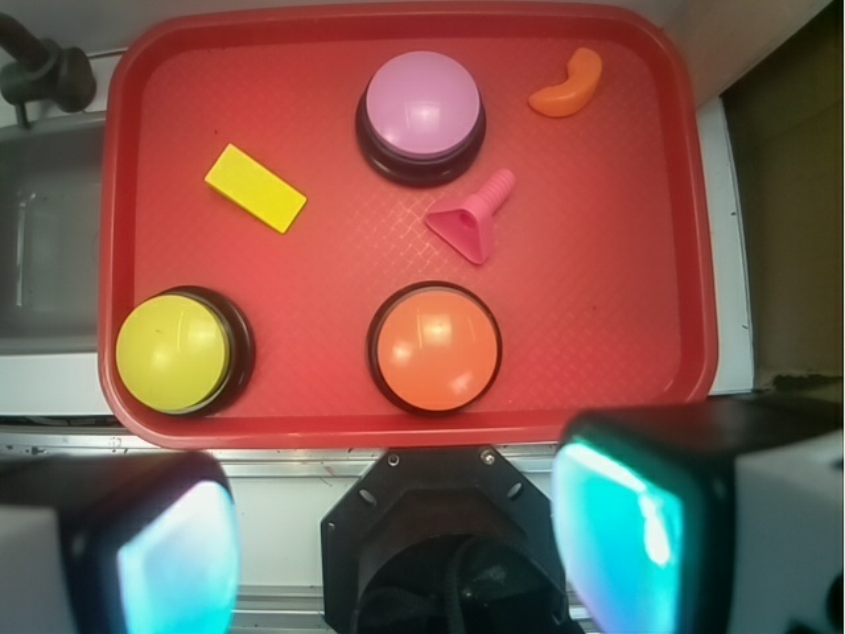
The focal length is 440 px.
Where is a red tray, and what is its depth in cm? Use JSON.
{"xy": [688, 198], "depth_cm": 28.8}
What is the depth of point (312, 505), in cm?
28.7
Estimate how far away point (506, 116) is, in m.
0.300
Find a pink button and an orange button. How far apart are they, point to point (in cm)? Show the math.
Pink button: at (423, 111), depth ≈ 26.2 cm
Orange button: at (435, 348), depth ≈ 25.1 cm
Gap in the image plane ≈ 14.3 cm
Depth gap = 26.2 − 25.1 = 1.1 cm
Distance = √(gap in the image plane² + depth gap²) = √(14.3² + 1.1²) = 14.3 cm
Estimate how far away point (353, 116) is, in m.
0.298
